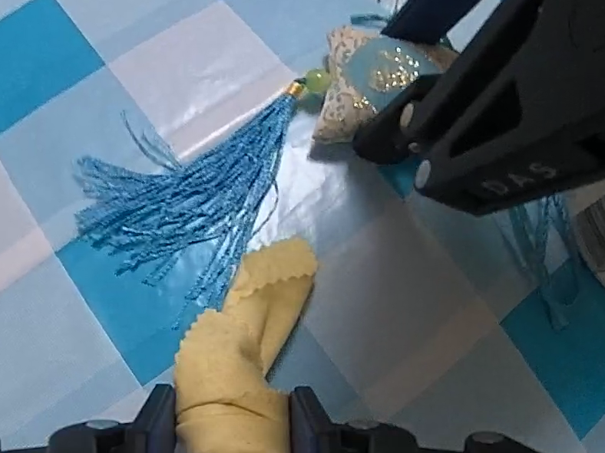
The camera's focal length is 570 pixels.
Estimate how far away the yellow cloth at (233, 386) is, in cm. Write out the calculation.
Physical size ≈ 2.8 cm
Endpoints: (174, 380), (278, 392)
Apparent size = √((278 − 174)² + (392 − 380)²) = 105 px
Depth = focal length × physical size ÷ apparent size = 570 × 2.8 ÷ 105 = 15.2 cm
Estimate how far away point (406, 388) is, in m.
0.183
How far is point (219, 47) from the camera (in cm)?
21.8
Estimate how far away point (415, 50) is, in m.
0.183
